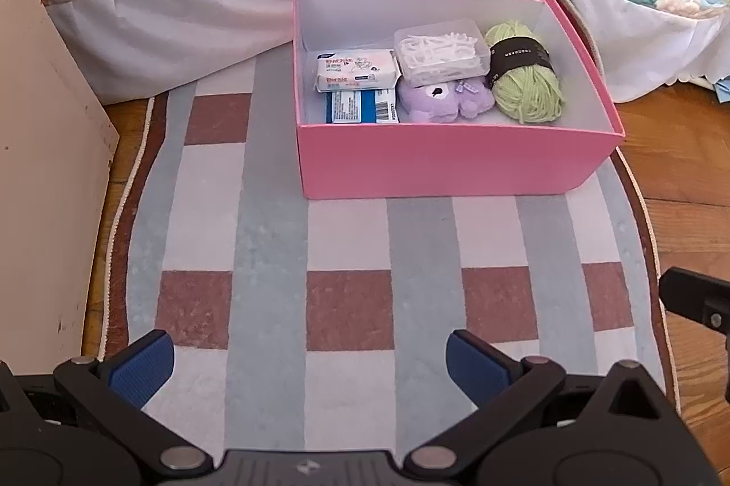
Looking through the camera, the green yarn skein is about 14.4 inches away.
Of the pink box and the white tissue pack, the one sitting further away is the white tissue pack.
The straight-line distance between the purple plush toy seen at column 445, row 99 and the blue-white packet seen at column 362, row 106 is 3.3 inches.
